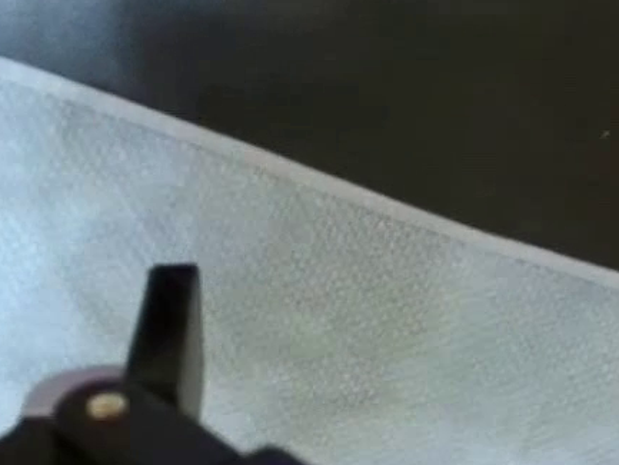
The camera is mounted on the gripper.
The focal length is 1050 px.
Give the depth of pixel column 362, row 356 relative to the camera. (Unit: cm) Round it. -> approx. 45 cm
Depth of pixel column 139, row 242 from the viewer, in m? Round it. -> approx. 0.41 m
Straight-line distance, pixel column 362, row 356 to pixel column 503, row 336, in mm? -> approx. 64 mm
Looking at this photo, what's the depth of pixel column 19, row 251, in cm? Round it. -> approx. 40 cm
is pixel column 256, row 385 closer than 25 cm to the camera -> no
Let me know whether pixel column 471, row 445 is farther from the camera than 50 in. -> no
